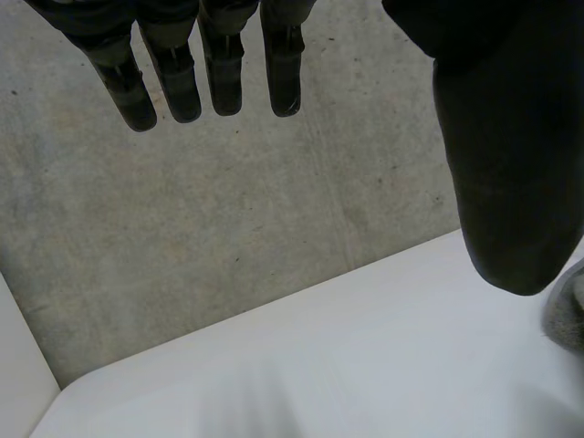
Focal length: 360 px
| the spot at pixel x=401, y=299 distance from viewpoint | 56 centimeters |
| the spot at pixel x=84, y=377 z distance from camera | 61 centimeters |
| the spot at pixel x=252, y=336 distance to camera | 58 centimeters |
